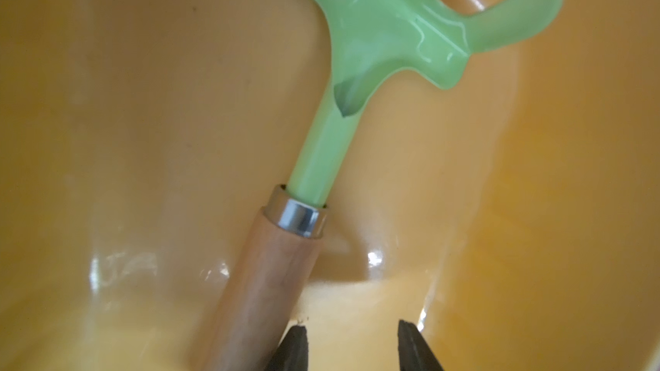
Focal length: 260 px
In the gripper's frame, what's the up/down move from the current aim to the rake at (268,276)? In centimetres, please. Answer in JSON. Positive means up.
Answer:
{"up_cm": 3.5}
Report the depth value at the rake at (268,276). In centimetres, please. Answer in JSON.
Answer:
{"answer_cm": 7.1}
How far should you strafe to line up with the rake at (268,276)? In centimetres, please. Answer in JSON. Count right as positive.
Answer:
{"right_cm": -2.1}
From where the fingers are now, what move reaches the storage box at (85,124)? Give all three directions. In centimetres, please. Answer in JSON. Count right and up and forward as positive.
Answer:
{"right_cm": -6.7, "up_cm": 7.2, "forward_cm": 0.4}
